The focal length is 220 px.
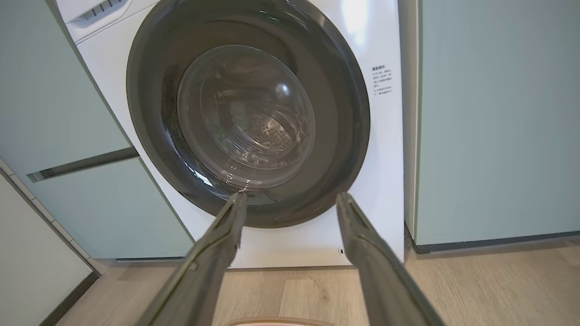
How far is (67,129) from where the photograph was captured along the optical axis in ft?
1.903

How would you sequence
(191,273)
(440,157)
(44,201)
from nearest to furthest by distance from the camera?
(191,273)
(440,157)
(44,201)

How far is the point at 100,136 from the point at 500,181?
3.163ft

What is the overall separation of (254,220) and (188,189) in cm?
18.4

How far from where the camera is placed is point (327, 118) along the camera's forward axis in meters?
0.426

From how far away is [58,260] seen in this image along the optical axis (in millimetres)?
844

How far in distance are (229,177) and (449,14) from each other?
544 millimetres

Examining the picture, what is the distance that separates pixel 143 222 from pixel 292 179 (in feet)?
1.814

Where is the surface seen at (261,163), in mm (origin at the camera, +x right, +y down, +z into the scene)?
(-67, 6, 544)

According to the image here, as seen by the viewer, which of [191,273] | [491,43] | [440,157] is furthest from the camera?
[440,157]

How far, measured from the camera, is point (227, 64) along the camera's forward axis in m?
0.438

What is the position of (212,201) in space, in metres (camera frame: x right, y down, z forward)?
(-0.197, 0.105, 0.574)

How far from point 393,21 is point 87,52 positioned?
60.5cm

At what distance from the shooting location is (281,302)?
63.3cm

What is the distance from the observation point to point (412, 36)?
375 millimetres

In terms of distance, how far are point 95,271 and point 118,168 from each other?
0.687 metres

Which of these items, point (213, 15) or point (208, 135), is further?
point (208, 135)

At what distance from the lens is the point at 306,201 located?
51.2 centimetres

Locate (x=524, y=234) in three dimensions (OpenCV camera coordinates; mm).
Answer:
(584, 183, 526)

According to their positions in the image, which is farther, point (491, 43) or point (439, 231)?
point (439, 231)

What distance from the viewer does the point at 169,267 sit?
896 millimetres

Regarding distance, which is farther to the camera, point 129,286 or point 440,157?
point 129,286

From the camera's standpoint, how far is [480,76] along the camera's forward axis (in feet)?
1.267
